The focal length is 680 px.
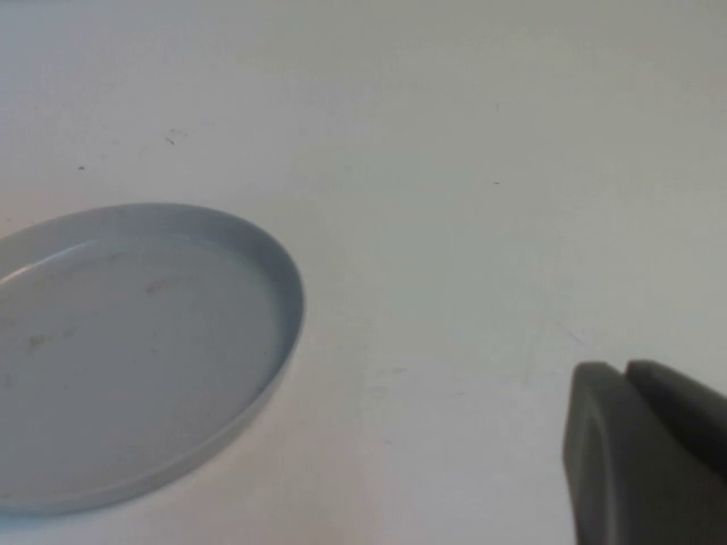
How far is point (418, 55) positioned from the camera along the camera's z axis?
1.781ft

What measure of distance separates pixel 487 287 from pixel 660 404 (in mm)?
236

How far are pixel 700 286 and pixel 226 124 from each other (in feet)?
1.004

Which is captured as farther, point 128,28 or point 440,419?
point 128,28

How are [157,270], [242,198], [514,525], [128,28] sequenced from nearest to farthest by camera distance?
1. [514,525]
2. [157,270]
3. [242,198]
4. [128,28]

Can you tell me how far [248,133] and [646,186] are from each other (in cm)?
24.9

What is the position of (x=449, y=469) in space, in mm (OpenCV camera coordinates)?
(36, 71, 257)

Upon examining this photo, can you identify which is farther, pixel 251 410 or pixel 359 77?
pixel 359 77

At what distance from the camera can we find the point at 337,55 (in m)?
0.547

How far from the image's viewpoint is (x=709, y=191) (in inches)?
15.29

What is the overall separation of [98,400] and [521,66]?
1.291 ft

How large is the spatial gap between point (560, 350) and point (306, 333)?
0.113 m

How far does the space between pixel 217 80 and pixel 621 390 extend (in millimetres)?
468

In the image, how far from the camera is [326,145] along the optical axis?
440 millimetres

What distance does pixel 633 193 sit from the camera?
389 mm

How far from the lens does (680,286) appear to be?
329 mm

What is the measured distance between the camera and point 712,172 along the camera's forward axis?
0.404 meters

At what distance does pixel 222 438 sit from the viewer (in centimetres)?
26.1

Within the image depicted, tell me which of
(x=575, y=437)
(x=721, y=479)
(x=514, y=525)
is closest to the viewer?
(x=721, y=479)

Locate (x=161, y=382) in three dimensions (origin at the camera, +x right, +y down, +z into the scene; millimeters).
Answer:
(-82, 44, 293)

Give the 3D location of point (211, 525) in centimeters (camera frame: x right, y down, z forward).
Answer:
(-5.0, 8.6, 24.2)

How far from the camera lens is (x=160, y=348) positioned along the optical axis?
0.308m

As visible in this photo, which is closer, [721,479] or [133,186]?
[721,479]
